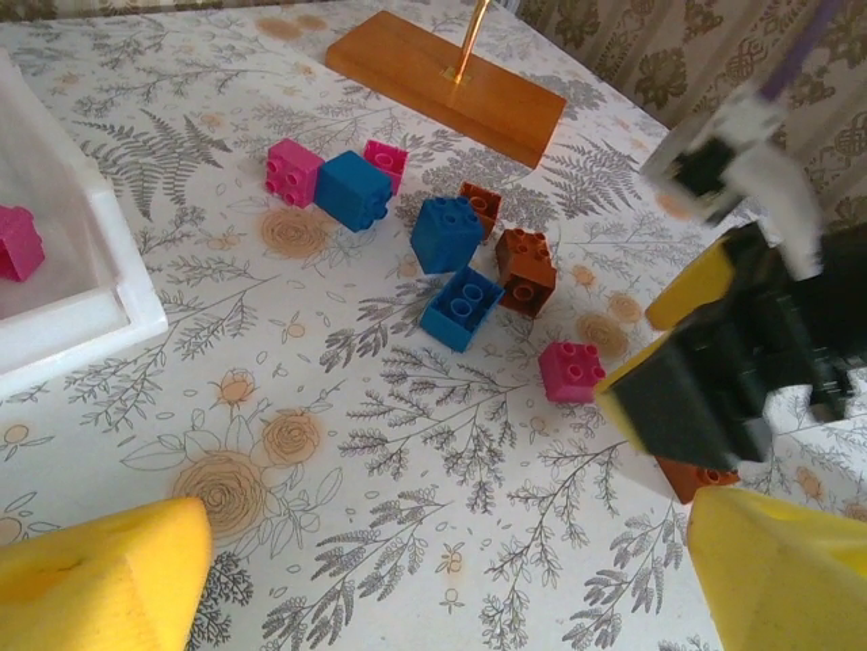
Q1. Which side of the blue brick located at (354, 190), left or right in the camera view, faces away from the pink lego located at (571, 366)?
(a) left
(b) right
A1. (a)

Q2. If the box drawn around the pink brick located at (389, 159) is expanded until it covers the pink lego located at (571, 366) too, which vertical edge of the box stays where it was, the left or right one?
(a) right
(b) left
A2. (b)

